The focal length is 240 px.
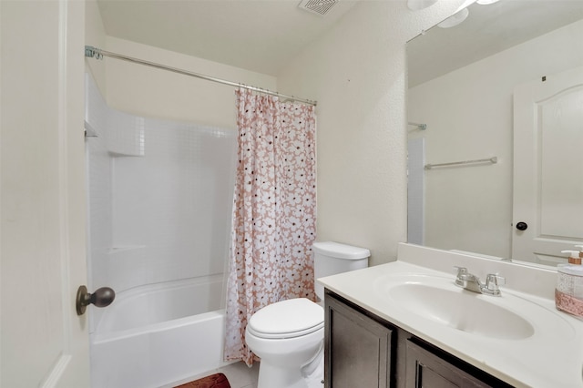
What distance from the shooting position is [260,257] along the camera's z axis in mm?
1698

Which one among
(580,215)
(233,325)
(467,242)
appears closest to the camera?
(580,215)

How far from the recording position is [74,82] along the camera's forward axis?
55cm

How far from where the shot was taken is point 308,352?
1.25m

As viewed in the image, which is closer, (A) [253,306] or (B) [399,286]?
(B) [399,286]

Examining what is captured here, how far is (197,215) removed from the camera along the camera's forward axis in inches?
91.9

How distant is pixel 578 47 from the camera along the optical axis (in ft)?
2.65

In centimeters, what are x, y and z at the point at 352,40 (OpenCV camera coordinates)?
(41, -104, 164)

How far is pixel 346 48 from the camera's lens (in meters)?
1.69

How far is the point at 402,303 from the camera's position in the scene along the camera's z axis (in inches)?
36.9

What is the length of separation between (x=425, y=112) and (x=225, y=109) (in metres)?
1.92

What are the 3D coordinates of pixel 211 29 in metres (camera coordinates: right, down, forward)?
(-0.62, -1.29, 1.89)

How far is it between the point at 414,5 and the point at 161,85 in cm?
207

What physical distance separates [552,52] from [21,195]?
1.51 metres

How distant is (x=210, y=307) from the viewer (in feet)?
7.52

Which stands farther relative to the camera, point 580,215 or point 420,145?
point 420,145

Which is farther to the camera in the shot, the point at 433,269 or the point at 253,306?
the point at 253,306

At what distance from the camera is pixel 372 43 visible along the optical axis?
1.50 meters

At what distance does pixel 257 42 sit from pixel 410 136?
1.53 metres

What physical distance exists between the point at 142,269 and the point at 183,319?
776mm

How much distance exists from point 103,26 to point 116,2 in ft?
1.20

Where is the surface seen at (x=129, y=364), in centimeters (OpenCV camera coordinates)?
(-94, 100, 141)

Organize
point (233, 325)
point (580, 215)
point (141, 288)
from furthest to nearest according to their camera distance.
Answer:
point (141, 288) > point (233, 325) > point (580, 215)
